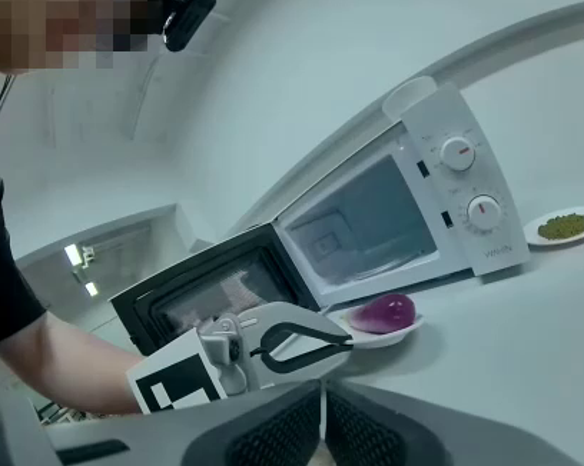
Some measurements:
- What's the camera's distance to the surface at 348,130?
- 55.7 inches
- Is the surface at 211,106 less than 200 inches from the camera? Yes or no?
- yes
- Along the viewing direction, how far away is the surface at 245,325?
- 7.5 inches
